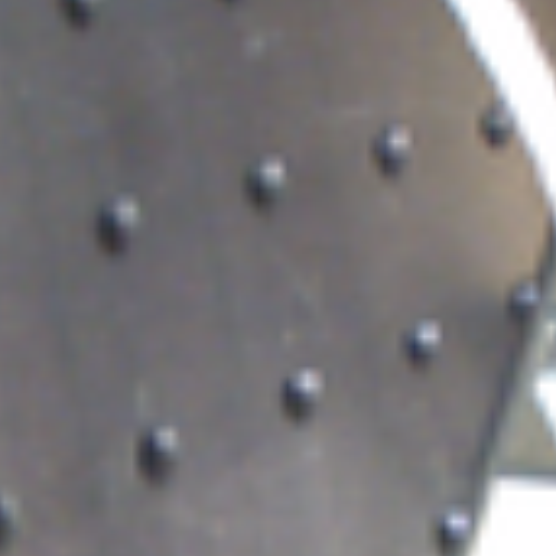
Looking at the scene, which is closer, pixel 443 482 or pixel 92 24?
pixel 92 24

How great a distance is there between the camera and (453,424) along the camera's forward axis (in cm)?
17.2

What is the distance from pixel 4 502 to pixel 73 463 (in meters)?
0.010

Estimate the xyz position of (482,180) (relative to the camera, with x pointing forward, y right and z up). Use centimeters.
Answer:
(17.8, 3.6, 1.3)

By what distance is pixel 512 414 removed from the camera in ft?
0.579

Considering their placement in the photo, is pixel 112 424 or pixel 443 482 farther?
pixel 443 482

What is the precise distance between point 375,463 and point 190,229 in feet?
0.137

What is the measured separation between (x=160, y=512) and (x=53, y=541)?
0.053ft

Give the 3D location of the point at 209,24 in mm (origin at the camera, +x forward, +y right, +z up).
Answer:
(151, -10, 28)

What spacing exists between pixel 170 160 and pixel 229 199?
10 millimetres

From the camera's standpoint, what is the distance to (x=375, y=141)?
167mm

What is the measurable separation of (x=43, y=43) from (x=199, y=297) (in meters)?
0.035

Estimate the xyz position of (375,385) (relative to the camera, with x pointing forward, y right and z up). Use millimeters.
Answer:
(163, 15, -13)

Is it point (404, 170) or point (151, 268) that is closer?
point (151, 268)

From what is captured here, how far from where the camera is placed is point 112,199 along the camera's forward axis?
0.142 meters

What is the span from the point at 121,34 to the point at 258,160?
0.99 inches

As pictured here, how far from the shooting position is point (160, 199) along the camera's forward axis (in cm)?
14.5

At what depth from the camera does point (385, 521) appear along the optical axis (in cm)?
16.3

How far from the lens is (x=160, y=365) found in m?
0.144

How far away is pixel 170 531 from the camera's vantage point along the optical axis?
0.470ft

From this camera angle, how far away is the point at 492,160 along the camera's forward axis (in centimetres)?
18.0
